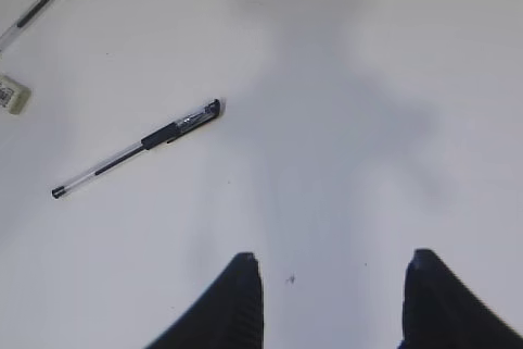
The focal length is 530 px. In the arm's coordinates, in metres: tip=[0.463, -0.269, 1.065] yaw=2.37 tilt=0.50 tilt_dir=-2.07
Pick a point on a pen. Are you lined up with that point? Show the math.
Pen: pixel (186, 125)
Going straight down, the gripper lands at: (376, 207)
Error right in the picture: about -0.149 m
Error up in the picture: about 0.064 m
Picture right, in the arm's axes = (cos(yaw), sin(yaw)) = (cos(2.37), sin(2.37)) = (-0.717, 0.697)
Picture up, in the arm's axes = (-sin(yaw), cos(yaw)) = (-0.697, -0.717)
Move = error right * picture right + error up * picture up = -0.149 * (-0.717, 0.697) + 0.064 * (-0.697, -0.717) = (0.062, -0.150) m
Target = tip + move = (0.463, -0.269) + (0.062, -0.150) = (0.525, -0.419) m
Length of the move = sqrt(0.062^2 + (-0.150)^2) = 0.162 m
Lined up (within 0.02 m)? 0.162 >= 0.02, so no
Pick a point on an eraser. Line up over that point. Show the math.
Eraser: pixel (4, 92)
Going straight down, the gripper lands at: (376, 207)
Error right in the picture: about -0.303 m
Error up in the picture: about 0.095 m
Picture right, in the arm's axes = (cos(yaw), sin(yaw)) = (cos(2.37), sin(2.37)) = (-0.717, 0.697)
Picture up, in the arm's axes = (-sin(yaw), cos(yaw)) = (-0.697, -0.717)
Move = error right * picture right + error up * picture up = -0.303 * (-0.717, 0.697) + 0.095 * (-0.697, -0.717) = (0.151, -0.279) m
Target = tip + move = (0.463, -0.269) + (0.151, -0.279) = (0.614, -0.548) m
Length of the move = sqrt(0.151^2 + (-0.279)^2) = 0.317 m
Already lined up (within 0.02 m)? 0.317 >= 0.02, so no
